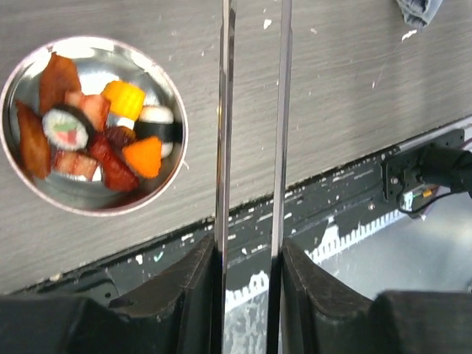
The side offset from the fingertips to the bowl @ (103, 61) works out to 131 millimetres to the left.
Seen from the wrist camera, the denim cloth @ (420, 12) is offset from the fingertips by 219 millimetres to the right.
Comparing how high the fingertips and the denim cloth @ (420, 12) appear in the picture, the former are lower.
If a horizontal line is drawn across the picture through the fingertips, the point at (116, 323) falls below it.
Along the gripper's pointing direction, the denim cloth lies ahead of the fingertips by 378 millimetres.
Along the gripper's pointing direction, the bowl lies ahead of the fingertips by 203 millimetres.
